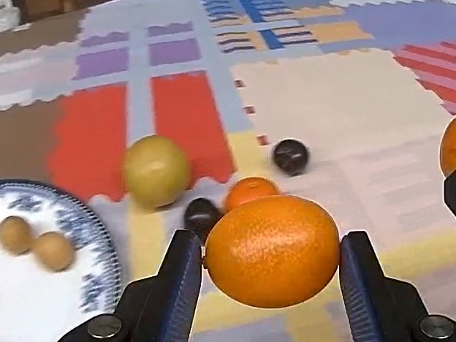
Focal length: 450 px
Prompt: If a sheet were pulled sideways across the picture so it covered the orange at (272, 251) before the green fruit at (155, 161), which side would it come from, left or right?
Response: right

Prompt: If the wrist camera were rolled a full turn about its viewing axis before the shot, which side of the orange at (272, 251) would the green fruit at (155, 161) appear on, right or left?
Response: left

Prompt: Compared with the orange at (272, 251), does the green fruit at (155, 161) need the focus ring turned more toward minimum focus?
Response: no

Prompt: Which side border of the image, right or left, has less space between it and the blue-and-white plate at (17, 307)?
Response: left

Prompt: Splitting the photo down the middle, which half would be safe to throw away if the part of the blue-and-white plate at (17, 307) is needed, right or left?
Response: right

